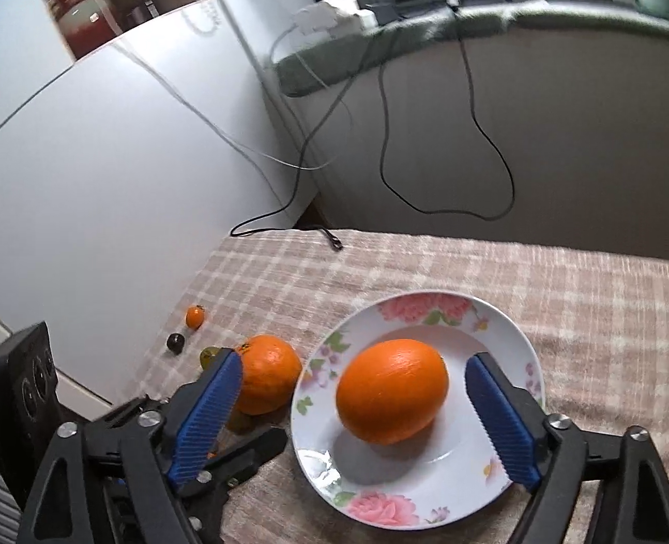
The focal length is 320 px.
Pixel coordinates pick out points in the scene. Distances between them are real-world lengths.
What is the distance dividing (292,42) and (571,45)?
48.7 centimetres

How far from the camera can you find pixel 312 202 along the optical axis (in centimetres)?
77.1

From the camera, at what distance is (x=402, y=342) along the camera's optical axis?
7.59 inches

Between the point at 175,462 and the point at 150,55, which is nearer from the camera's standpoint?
the point at 175,462

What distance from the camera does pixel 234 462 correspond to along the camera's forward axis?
123mm

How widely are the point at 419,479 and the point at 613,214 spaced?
0.56m

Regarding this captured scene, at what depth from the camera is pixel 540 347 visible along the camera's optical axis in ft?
0.67

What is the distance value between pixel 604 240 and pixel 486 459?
1.805 ft

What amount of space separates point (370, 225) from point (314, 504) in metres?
0.63

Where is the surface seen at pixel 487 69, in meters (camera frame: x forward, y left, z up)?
(0.354, -0.218, 0.295)

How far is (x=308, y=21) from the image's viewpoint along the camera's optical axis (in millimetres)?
429

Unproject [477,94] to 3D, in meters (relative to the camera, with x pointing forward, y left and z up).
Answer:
(0.395, -0.214, 0.270)

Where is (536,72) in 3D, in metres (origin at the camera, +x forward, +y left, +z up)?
(0.318, -0.282, 0.284)

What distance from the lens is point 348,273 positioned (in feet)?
1.12

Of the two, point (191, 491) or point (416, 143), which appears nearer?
point (191, 491)

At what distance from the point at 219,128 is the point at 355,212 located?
1.207 feet

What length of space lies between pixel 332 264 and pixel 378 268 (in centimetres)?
5.9

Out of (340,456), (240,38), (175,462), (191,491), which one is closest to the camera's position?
(175,462)

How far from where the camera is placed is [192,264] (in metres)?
0.49

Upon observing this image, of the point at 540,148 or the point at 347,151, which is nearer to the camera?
the point at 540,148

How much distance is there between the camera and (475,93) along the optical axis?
395 mm

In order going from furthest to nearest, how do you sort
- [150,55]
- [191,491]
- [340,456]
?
[150,55] > [340,456] > [191,491]

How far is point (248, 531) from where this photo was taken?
19.0cm
